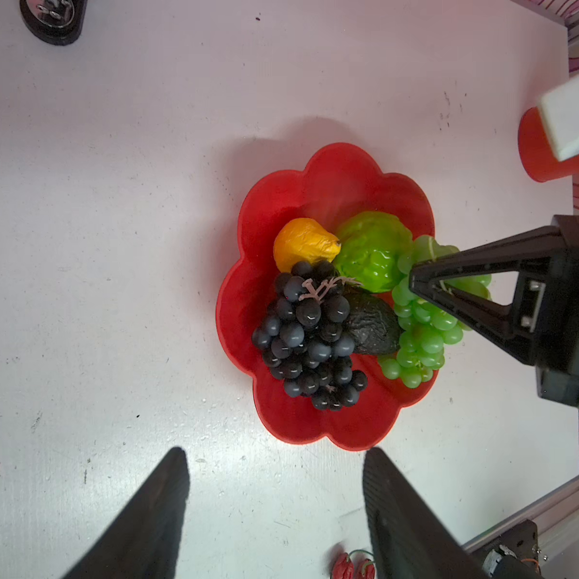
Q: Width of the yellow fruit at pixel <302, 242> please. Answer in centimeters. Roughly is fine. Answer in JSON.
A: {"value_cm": 5}
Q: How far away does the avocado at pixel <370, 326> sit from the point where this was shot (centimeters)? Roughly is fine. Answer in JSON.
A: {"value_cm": 29}
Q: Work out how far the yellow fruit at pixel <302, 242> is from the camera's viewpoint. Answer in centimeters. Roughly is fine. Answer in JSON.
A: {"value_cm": 27}
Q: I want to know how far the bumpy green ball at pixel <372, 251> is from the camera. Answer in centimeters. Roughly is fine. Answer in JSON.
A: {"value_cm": 28}
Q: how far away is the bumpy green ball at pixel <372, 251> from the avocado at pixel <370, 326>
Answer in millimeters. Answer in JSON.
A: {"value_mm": 62}
